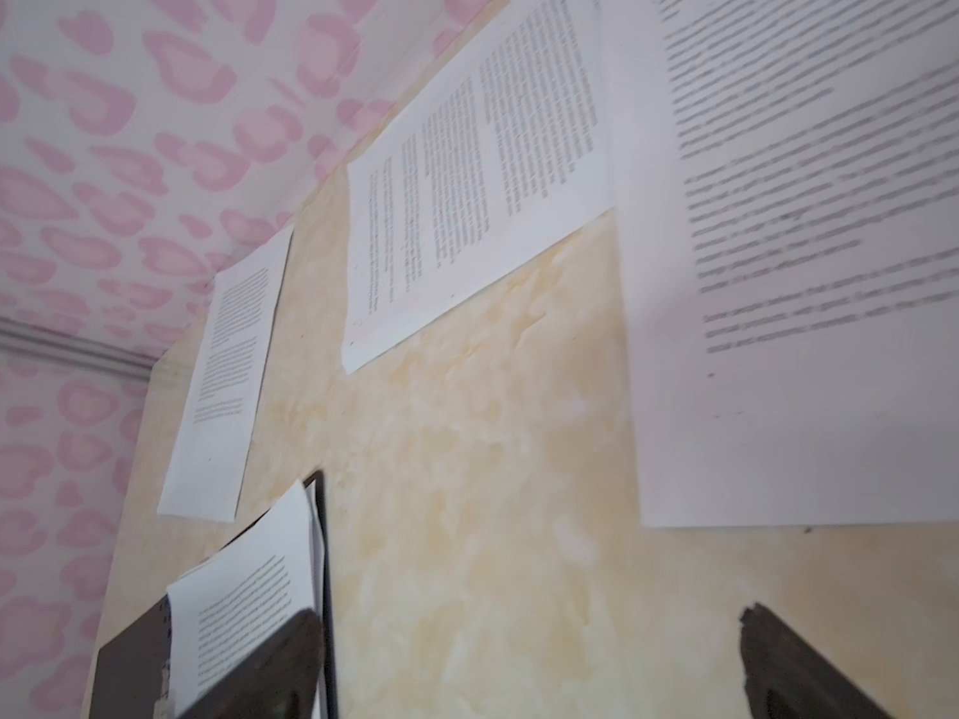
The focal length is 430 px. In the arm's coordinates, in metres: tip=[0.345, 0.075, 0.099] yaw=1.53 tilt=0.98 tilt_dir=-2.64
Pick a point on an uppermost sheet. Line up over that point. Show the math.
Uppermost sheet: at (477, 180)
Spot straight below the gripper: (670, 594)
Gap right in the picture ≈ -0.103 m
Gap up in the picture ≈ 0.236 m
Picture right, in the arm's axes = (cos(yaw), sin(yaw)) = (cos(1.53), sin(1.53)) = (0.041, 0.999)
Picture up, in the arm's axes = (-sin(yaw), cos(yaw)) = (-0.999, 0.041)
Move = gap right · picture right + gap up · picture up = -0.103 · (0.041, 0.999) + 0.236 · (-0.999, 0.041) = (-0.240, -0.093) m
Goal = tip + move = (0.345, 0.075) + (-0.240, -0.093) = (0.105, -0.018) m
Length of the move = √((-0.240)² + (-0.093)²) = 0.257 m
Lined up before the move (within 0.02 m)? 0.257 ≥ 0.02, so no
